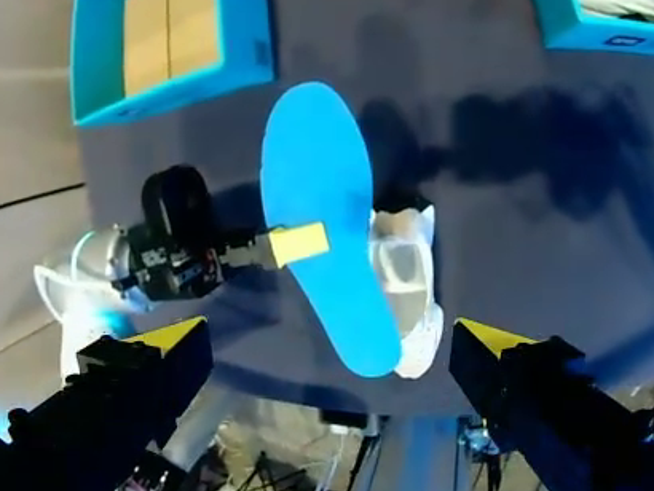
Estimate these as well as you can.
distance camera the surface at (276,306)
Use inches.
Around 24.0 in.
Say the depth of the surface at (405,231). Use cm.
Around 37.6 cm.
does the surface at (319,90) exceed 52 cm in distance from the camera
Nope.
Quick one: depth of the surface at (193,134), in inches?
Around 21.5 in.
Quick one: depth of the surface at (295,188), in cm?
Around 25.2 cm.
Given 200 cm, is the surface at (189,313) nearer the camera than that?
Yep.
